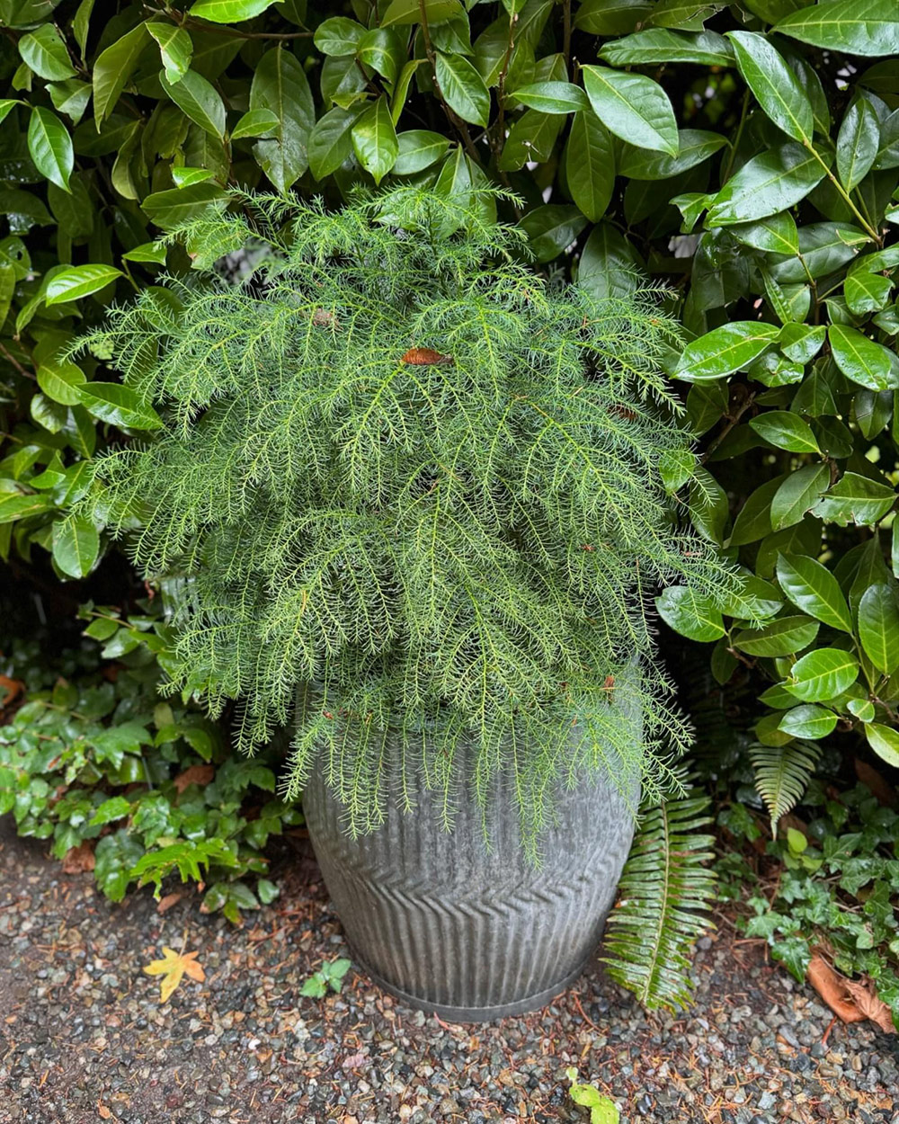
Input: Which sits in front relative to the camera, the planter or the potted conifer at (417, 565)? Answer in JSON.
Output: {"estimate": "potted conifer"}
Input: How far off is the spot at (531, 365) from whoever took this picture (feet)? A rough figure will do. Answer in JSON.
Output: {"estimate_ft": 4}
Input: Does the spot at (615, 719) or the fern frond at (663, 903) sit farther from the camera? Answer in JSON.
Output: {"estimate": "fern frond at (663, 903)"}
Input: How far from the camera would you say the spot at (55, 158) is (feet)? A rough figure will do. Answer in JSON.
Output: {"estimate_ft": 5}
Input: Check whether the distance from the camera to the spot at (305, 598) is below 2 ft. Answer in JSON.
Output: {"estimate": false}
